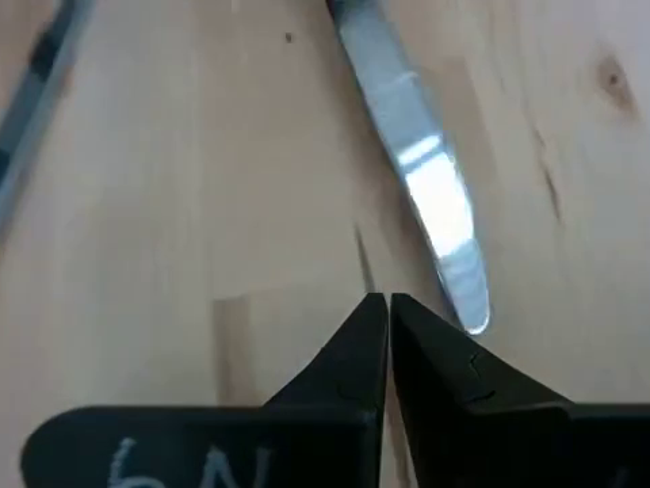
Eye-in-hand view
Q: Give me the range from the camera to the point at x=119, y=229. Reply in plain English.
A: Measured from the camera, the point at x=119, y=229 is 13.7 cm away.
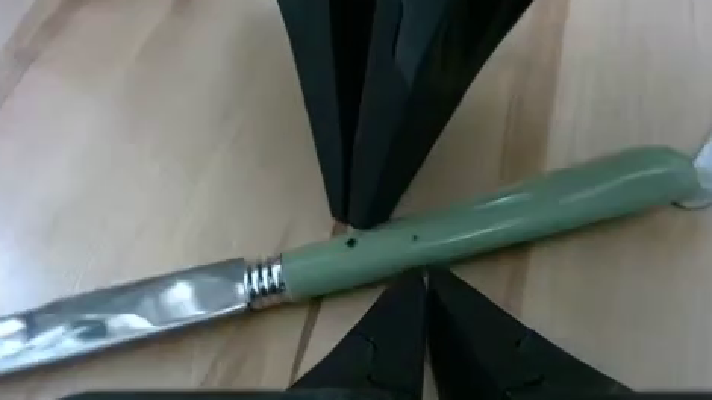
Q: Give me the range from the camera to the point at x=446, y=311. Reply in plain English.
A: Measured from the camera, the point at x=446, y=311 is 8.3 cm away.
